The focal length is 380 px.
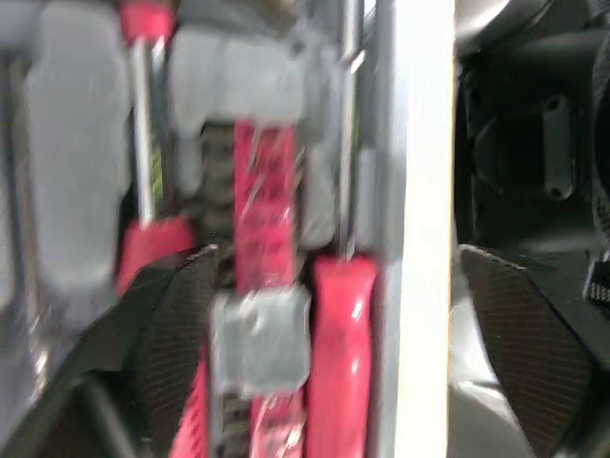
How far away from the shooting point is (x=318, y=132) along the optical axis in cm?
10.9

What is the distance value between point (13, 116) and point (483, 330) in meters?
0.121

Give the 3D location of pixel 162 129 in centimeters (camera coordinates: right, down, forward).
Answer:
(-3.7, -2.5, 9.4)

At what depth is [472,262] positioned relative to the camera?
4.02 inches

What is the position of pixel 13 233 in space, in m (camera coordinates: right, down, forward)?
(-0.067, 0.001, 0.085)

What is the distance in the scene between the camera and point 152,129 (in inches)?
3.66

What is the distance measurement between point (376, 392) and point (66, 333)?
0.095 metres

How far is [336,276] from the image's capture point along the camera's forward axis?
0.115 m

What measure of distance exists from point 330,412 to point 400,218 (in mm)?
66

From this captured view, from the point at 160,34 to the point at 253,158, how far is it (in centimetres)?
3.7

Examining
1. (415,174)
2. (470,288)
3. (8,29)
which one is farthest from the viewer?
(415,174)

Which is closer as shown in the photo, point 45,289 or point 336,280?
point 45,289

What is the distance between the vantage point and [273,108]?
102 mm

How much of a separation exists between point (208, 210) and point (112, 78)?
3.9cm

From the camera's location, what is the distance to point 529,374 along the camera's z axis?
7.2 centimetres

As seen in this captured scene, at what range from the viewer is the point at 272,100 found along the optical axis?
101 millimetres

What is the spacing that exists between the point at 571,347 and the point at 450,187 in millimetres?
89

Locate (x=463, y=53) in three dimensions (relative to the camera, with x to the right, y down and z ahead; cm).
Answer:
(10.4, -11.6, 24.7)

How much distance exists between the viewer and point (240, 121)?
0.326 feet

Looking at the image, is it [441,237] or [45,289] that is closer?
[45,289]

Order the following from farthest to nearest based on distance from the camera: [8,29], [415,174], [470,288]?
[415,174], [470,288], [8,29]

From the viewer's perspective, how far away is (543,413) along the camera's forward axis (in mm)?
68

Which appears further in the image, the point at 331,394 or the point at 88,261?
the point at 331,394
